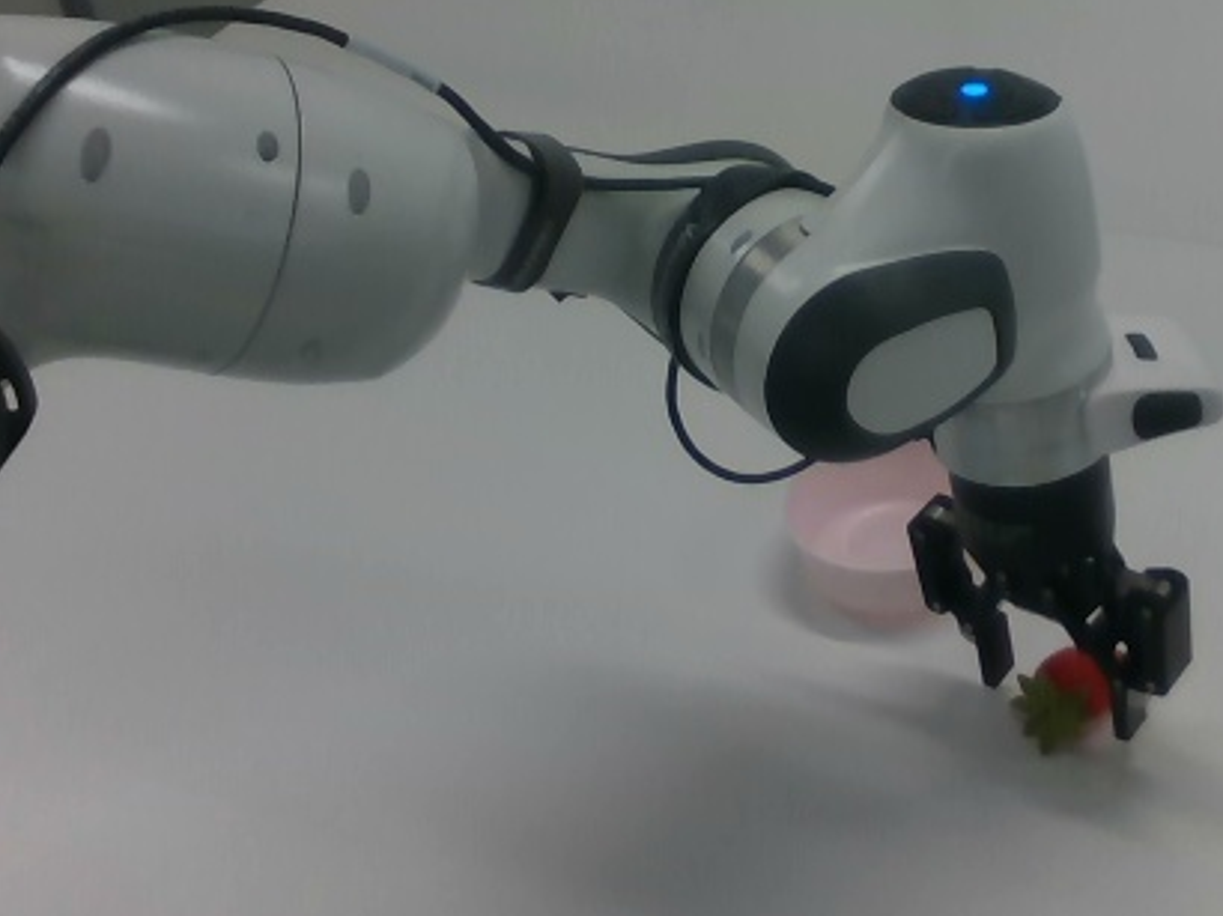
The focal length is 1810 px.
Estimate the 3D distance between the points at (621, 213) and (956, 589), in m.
0.294
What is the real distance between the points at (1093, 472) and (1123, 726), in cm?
15.2
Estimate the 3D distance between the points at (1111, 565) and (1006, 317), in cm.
17.7
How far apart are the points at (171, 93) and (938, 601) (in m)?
0.517
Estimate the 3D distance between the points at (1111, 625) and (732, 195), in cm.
28.8
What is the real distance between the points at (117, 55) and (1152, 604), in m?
0.516
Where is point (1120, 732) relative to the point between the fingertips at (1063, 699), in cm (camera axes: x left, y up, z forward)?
-2.1, -0.8, -3.5
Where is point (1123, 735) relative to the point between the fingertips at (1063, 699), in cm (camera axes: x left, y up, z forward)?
-2.2, -0.9, -3.5
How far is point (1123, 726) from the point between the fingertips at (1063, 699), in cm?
4.4
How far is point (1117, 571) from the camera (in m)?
0.844
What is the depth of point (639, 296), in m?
0.791
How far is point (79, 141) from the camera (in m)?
0.535
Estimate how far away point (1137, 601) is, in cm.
83.7
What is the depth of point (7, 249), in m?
0.533
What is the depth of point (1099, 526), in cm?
82.9
